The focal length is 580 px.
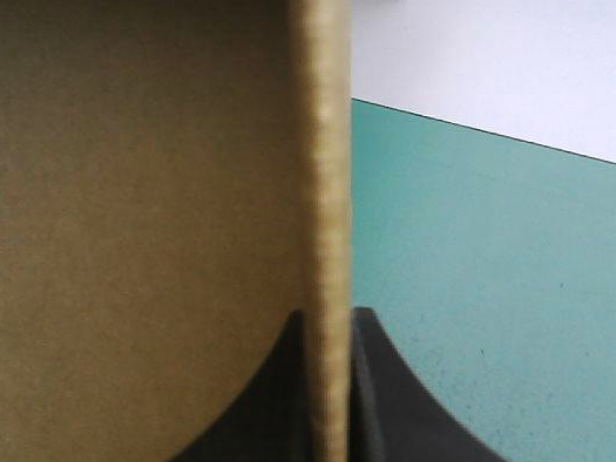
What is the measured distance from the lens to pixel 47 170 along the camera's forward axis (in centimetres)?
17.5

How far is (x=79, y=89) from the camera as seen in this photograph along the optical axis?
16.9 cm

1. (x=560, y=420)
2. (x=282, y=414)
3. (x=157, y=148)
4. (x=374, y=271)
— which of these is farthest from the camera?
(x=374, y=271)

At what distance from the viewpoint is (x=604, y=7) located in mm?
639

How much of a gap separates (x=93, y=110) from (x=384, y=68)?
0.488 meters

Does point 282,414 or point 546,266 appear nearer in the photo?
point 282,414

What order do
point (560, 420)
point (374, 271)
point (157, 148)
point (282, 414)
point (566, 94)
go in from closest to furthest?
point (282, 414)
point (157, 148)
point (560, 420)
point (374, 271)
point (566, 94)

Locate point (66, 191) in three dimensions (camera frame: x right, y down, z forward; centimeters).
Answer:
(-7.2, -1.2, 17.6)

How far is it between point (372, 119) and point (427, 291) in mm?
198

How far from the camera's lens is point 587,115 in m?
0.555

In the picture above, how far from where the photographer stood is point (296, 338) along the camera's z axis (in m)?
0.106

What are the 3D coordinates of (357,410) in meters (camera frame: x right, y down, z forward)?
(0.007, 0.026, 0.084)

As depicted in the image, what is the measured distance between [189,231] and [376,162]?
39.8cm

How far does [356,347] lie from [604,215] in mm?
472

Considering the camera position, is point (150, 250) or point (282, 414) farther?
point (150, 250)

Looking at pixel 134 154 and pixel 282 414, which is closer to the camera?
pixel 282 414

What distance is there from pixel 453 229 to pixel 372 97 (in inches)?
6.79

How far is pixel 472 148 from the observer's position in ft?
1.812

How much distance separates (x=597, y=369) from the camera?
1.415 ft

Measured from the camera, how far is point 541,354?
44.0 cm

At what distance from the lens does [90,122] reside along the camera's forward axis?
170mm

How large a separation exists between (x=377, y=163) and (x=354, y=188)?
0.036m

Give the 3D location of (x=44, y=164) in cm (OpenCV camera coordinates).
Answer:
(-7.8, -2.0, 17.5)
